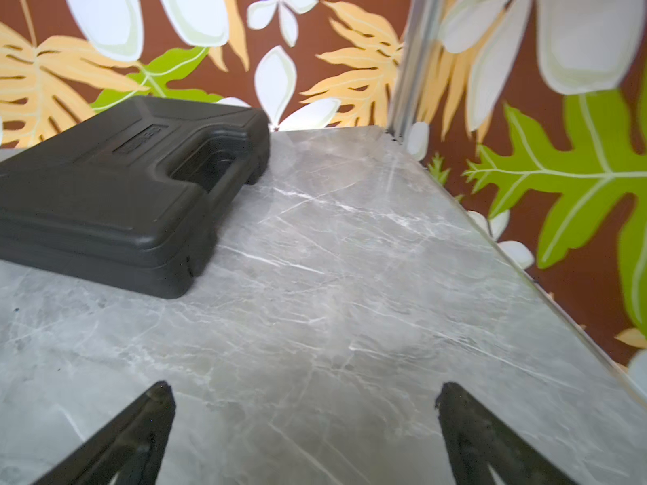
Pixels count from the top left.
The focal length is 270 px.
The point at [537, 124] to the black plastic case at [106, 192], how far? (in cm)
39.9cm.
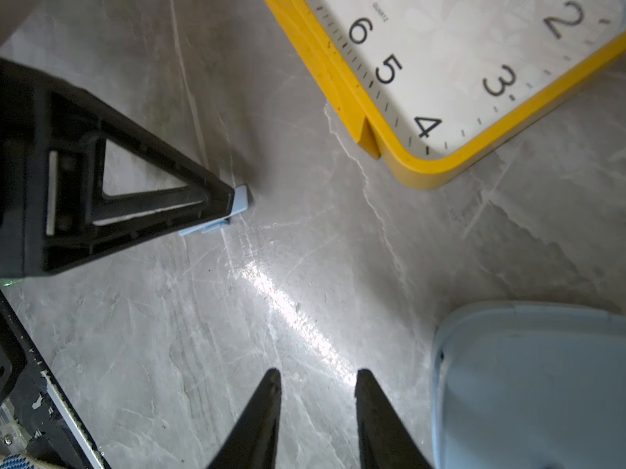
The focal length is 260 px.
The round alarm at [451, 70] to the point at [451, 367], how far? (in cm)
11.1cm.
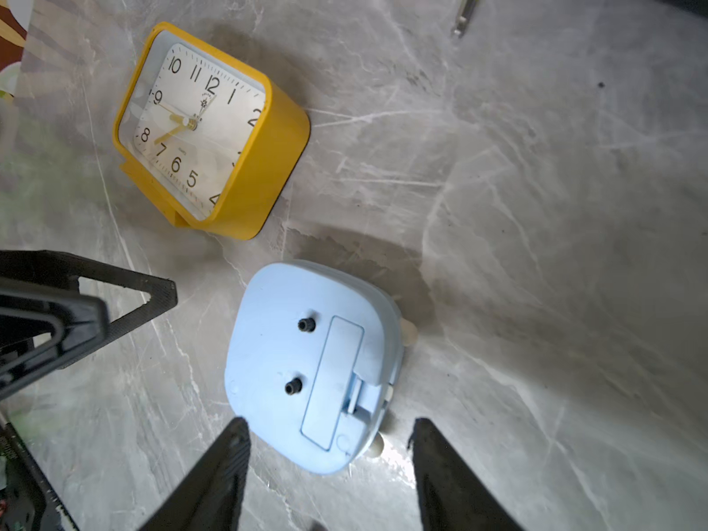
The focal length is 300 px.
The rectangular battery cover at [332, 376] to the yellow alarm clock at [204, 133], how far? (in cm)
17.6cm.
